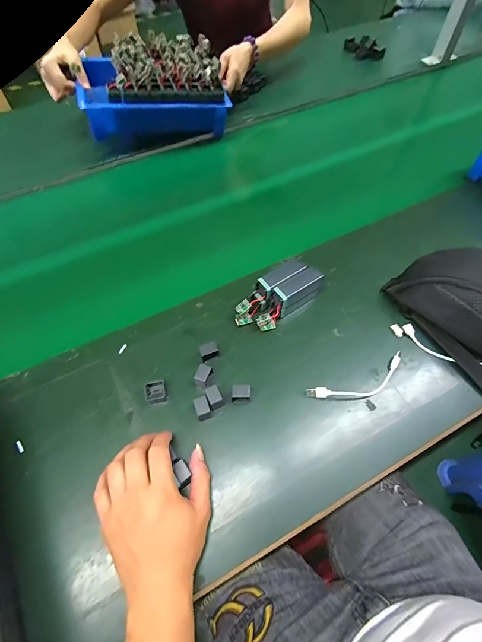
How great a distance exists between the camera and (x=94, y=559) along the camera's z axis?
350 millimetres

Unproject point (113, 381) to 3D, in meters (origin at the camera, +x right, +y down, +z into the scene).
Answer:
(-0.171, 0.081, 0.448)

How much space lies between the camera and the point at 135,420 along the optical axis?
0.424 m

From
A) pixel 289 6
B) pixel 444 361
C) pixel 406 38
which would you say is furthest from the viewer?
pixel 406 38

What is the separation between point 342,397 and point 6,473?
1.360ft

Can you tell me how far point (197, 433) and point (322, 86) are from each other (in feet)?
3.243

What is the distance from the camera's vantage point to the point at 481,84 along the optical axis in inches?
37.15

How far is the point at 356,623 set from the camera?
405 millimetres

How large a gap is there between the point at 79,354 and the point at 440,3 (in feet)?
5.072

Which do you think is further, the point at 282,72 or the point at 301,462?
the point at 282,72

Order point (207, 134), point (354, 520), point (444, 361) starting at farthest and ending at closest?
1. point (207, 134)
2. point (354, 520)
3. point (444, 361)

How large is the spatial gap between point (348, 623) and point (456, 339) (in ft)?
1.281

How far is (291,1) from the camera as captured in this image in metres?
0.849

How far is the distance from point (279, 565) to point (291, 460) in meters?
0.218

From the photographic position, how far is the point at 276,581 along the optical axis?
48.1 cm

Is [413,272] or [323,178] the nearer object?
[413,272]

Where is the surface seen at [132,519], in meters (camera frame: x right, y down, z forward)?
(-0.103, 0.189, 0.316)

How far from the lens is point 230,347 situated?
0.468 m

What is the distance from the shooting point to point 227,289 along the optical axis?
526 mm

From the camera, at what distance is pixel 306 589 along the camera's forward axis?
47.3 cm

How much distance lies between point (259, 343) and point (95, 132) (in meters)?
0.559

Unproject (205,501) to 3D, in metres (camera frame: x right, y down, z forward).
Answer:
(-0.038, 0.191, 0.353)
